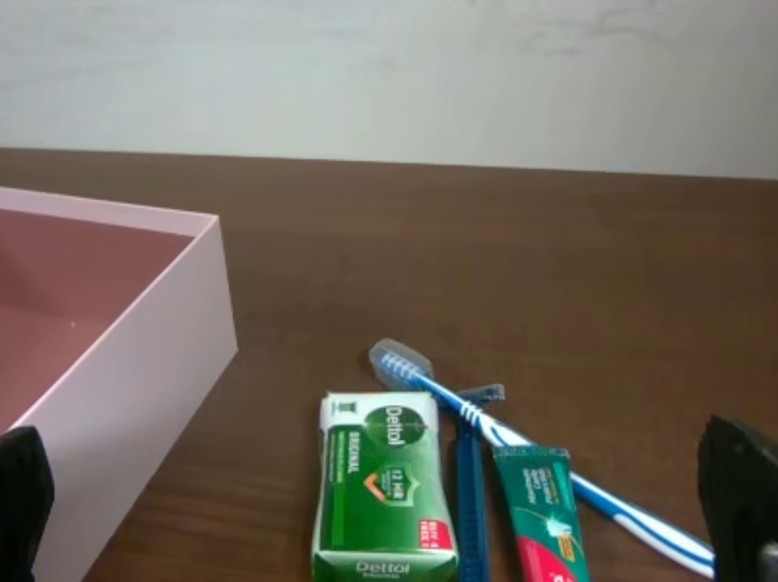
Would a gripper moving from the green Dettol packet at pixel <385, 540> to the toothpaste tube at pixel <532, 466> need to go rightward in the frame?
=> yes
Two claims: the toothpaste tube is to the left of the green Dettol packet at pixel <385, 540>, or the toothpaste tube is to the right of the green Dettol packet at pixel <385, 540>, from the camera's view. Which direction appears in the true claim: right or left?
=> right
